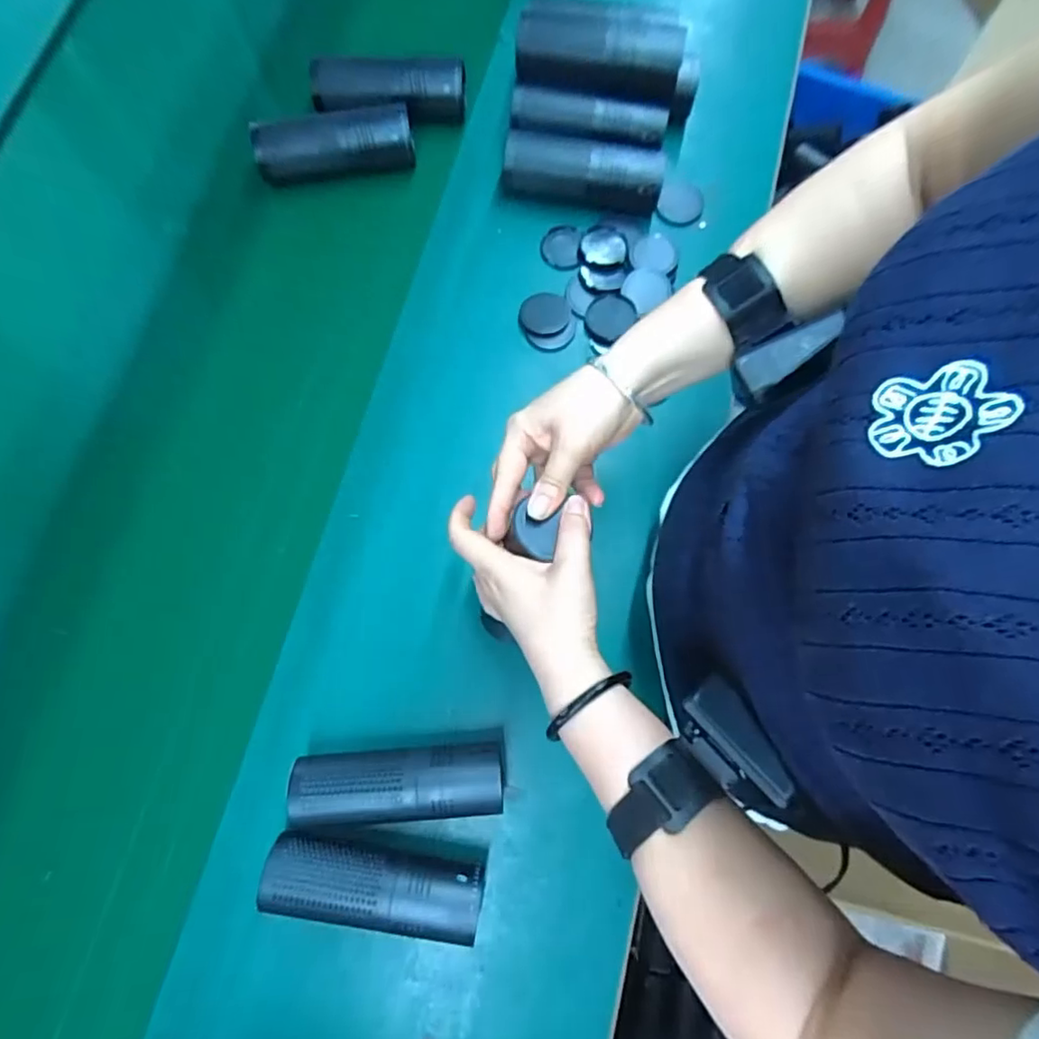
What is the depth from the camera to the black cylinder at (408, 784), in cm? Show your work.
Edge pixels: (287, 794), (504, 776)
True size across the line of sight ≈ 17.5 cm
Size in the image = √((504 − 287)² + (794 − 776)²) = 218 px
Focal length ≈ 600 px
Depth = focal length × true size / size in the image = 600 × 17.5 / 218 = 48.2 cm
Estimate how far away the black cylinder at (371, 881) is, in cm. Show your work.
Edge pixels: (263, 865), (482, 902)
True size across the line of sight ≈ 17.3 cm
Size in the image = √((482 − 263)² + (902 − 865)²) = 222 px
Depth = focal length × true size / size in the image = 600 × 17.3 / 222 = 46.8 cm
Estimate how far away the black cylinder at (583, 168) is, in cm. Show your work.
Edge pixels: (503, 161), (662, 186)
True size across the line of sight ≈ 16.7 cm
Size in the image = √((662 − 503)² + (186 − 161)²) = 161 px
Depth = focal length × true size / size in the image = 600 × 16.7 / 161 = 62.2 cm
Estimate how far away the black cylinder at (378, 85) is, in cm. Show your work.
Edge pixels: (310, 91), (465, 91)
True size across the line of sight ≈ 16.3 cm
Size in the image = 465 − 310 = 155 px
Depth = focal length × true size / size in the image = 600 × 16.3 / 155 = 63.1 cm
